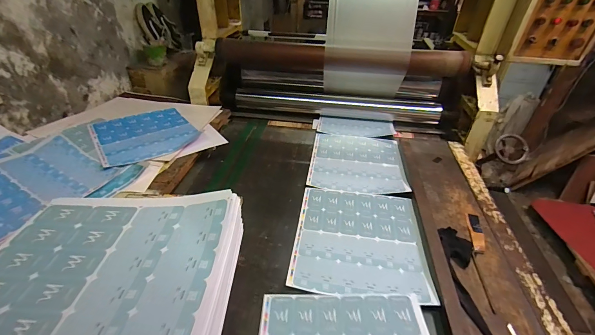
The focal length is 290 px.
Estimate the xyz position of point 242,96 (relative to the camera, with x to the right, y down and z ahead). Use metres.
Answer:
(-0.275, -0.356, 1.461)

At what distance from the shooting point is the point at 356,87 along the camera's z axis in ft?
4.662

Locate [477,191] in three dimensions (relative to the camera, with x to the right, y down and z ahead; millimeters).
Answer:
(648, 85, 1042)

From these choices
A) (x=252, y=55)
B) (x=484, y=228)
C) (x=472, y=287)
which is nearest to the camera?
(x=472, y=287)

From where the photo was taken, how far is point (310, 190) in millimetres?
1018

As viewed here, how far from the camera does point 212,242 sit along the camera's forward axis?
0.513 meters

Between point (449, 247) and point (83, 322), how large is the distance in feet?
2.716

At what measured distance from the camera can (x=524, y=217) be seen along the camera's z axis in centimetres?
210.9

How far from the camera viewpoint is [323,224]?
887 mm

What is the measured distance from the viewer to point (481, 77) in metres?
1.233

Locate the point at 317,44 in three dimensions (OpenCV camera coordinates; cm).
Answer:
(8.3, -51.5, 121.6)

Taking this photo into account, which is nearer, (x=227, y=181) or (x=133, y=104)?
(x=227, y=181)

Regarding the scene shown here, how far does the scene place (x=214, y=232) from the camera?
0.528 metres

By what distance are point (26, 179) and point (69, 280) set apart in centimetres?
61.4

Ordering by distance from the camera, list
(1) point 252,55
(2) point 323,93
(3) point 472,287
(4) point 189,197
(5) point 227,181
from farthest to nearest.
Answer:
(2) point 323,93
(1) point 252,55
(5) point 227,181
(3) point 472,287
(4) point 189,197

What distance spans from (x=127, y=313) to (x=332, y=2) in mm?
1234

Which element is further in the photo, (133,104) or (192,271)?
(133,104)

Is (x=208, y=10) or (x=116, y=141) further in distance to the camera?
(x=208, y=10)

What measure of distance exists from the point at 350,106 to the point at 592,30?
0.973 meters

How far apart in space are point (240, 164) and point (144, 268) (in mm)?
691

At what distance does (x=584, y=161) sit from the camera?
2.122 m

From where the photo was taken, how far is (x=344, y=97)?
148.5 centimetres

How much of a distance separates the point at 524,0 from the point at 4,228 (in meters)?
1.842
